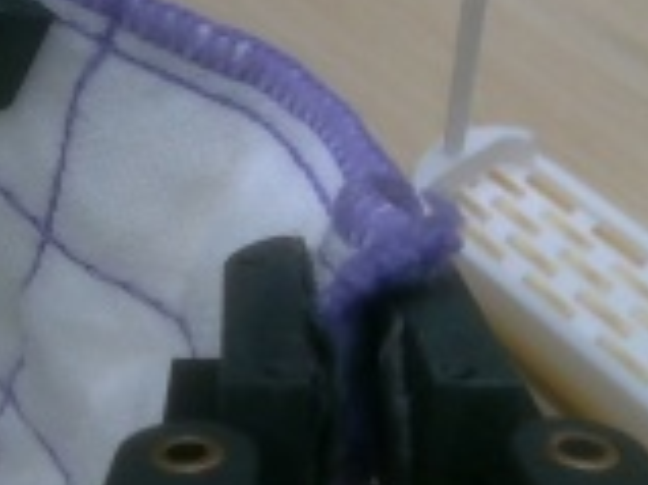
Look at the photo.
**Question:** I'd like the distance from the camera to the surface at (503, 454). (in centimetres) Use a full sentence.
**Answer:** From where the picture was taken, the surface at (503, 454) is about 7.2 centimetres away.

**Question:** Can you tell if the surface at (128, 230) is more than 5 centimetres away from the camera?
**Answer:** Yes

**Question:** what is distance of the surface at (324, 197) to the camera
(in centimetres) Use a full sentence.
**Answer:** The range from the camera to the surface at (324, 197) is 9.8 centimetres.

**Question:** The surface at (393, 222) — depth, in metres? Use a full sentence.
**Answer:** The camera is separated from the surface at (393, 222) by 0.090 metres.

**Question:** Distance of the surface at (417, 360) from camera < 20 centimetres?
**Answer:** Yes

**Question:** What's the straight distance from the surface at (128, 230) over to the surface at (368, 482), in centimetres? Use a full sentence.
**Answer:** The actual distance between the surface at (128, 230) and the surface at (368, 482) is close to 4.9 centimetres.

